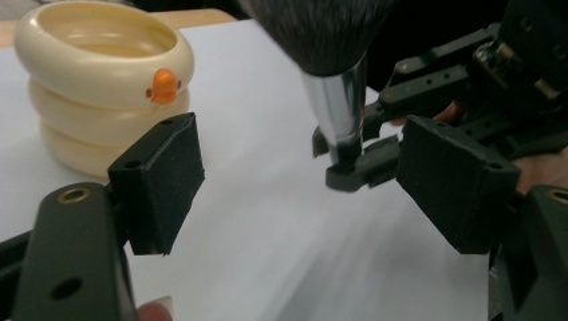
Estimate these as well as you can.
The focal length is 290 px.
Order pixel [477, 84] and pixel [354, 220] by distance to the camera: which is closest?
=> Pixel [477, 84]
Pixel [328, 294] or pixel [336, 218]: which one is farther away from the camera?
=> Pixel [336, 218]
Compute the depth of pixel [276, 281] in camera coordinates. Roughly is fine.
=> 8 in
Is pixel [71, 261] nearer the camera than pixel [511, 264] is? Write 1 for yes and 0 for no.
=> 1
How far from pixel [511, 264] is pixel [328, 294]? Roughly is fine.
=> 6 in
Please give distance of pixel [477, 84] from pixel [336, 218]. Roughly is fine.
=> 6 in
